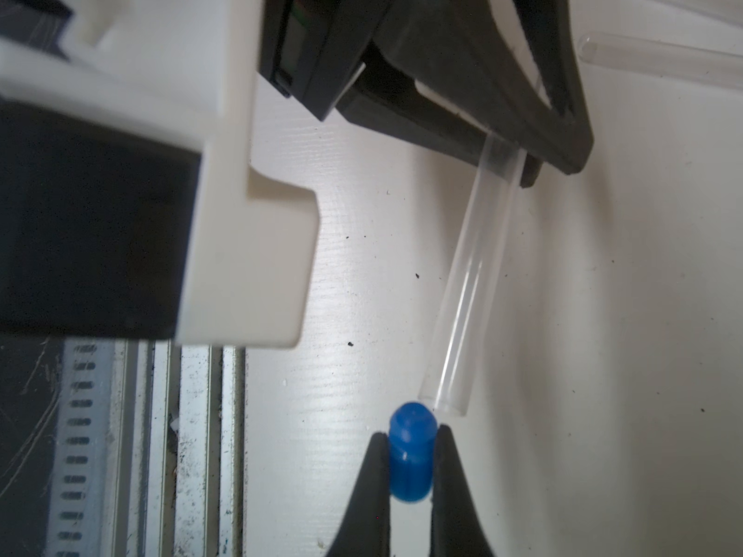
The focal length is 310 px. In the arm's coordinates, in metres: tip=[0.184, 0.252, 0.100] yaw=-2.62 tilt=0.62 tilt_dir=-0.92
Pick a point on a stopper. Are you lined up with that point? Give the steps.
Stopper: pixel (410, 452)
Going straight down, the gripper lands at: (403, 450)
Gap right in the picture ≈ 0.003 m
Gap up in the picture ≈ 0.003 m
Picture right, in the arm's axes = (cos(yaw), sin(yaw)) = (cos(-2.62), sin(-2.62)) = (-0.867, -0.498)
Picture up, in the arm's axes = (-sin(yaw), cos(yaw)) = (0.498, -0.867)
Move = gap right × picture right + gap up × picture up = 0.003 × (-0.867, -0.498) + 0.003 × (0.498, -0.867) = (-0.001, -0.004) m
New position = tip + move = (0.184, 0.252) + (-0.001, -0.004) = (0.183, 0.248) m
Length of the move = √((-0.001)² + (-0.004)²) = 0.004 m
Lined up (within 0.02 m)? 0.004 < 0.02, so yes
